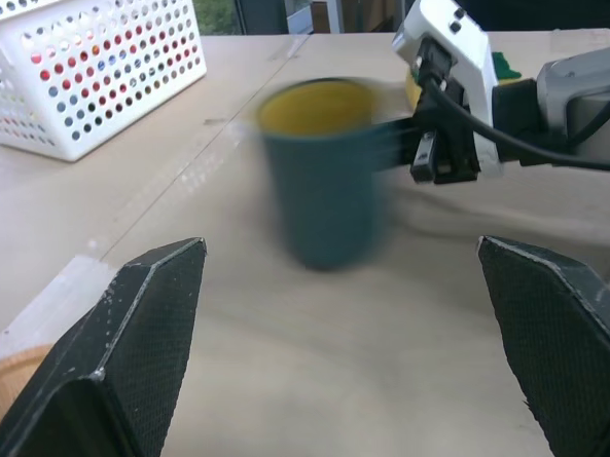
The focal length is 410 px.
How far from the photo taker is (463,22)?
0.225 meters

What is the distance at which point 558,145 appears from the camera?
0.222m

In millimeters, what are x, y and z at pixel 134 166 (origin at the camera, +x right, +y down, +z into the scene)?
(-166, -60, 394)

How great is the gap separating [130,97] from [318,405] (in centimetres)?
39.7

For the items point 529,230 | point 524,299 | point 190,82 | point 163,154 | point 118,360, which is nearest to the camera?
point 118,360

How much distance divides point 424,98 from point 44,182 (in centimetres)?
36.2

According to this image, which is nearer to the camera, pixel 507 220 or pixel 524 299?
pixel 524 299

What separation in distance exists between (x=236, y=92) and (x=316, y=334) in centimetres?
35.5

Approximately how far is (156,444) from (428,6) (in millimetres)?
230

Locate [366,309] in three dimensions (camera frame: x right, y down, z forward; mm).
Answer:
(35, 46, 230)

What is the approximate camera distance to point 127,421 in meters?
0.061

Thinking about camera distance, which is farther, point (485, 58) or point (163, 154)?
point (163, 154)

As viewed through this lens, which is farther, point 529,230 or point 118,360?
point 529,230

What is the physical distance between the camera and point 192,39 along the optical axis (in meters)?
0.502

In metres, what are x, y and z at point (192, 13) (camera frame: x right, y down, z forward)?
(-0.136, -0.263, 0.489)

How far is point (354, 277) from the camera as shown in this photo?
246 mm

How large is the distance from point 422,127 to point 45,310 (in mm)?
270

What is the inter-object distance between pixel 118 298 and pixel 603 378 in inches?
3.02

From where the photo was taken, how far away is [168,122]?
17.91 inches

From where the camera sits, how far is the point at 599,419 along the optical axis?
62 millimetres

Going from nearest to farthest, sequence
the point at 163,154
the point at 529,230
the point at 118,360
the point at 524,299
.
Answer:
the point at 118,360
the point at 524,299
the point at 529,230
the point at 163,154

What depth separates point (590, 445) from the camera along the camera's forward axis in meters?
0.063

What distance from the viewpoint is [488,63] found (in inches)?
8.94
